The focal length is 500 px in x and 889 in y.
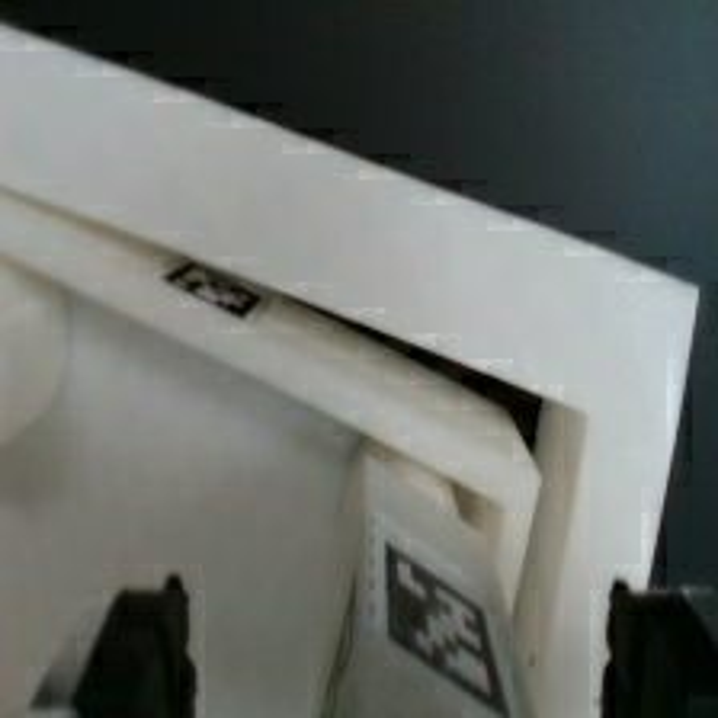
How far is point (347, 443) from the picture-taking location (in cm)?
14.2

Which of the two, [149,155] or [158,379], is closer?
[149,155]

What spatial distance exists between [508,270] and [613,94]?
49mm

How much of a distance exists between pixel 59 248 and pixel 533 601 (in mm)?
122

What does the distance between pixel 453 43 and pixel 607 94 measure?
4.1 centimetres

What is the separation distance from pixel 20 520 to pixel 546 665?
146 millimetres

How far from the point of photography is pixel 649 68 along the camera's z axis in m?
0.132

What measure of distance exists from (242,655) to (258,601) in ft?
0.036

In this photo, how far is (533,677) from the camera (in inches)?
4.87

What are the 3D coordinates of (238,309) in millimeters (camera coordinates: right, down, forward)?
(-29, -6, 117)

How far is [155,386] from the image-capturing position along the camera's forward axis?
0.464 ft

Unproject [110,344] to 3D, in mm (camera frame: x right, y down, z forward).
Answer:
(-70, -1, 141)

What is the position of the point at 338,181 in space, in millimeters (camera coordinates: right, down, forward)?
(-6, -21, 110)

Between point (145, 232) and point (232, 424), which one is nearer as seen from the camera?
point (145, 232)

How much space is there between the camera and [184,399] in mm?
142

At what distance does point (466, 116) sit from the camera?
0.442ft

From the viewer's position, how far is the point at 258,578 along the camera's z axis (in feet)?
0.482

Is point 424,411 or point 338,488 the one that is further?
point 338,488

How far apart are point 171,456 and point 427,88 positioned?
9.1 cm

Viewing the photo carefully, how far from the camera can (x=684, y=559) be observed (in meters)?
0.146

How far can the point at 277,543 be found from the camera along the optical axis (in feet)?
0.478
